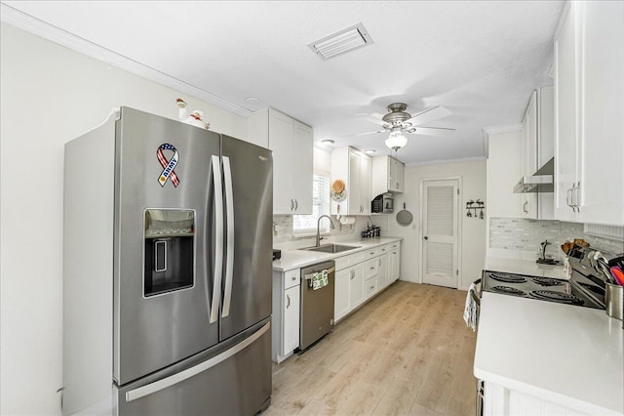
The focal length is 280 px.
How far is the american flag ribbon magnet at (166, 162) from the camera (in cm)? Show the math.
Endpoints: (163, 143), (163, 186)
True size ≈ 20.7 cm
Size in the image = 186 − 143 = 43 px
Depth = focal length × true size ÷ size in the image = 280 × 20.7 ÷ 43 = 134.8 cm
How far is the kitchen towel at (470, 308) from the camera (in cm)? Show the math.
Endpoints: (478, 279), (471, 329)
True size ≈ 39.3 cm
Size in the image = √((478 − 471)² + (329 − 279)²) = 50 px
Depth = focal length × true size ÷ size in the image = 280 × 39.3 ÷ 50 = 220.1 cm
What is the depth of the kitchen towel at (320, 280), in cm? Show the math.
Endpoints: (327, 270), (313, 290)
True size ≈ 25.3 cm
Size in the image = √((327 − 313)² + (290 − 270)²) = 24 px
Depth = focal length × true size ÷ size in the image = 280 × 25.3 ÷ 24 = 295.2 cm
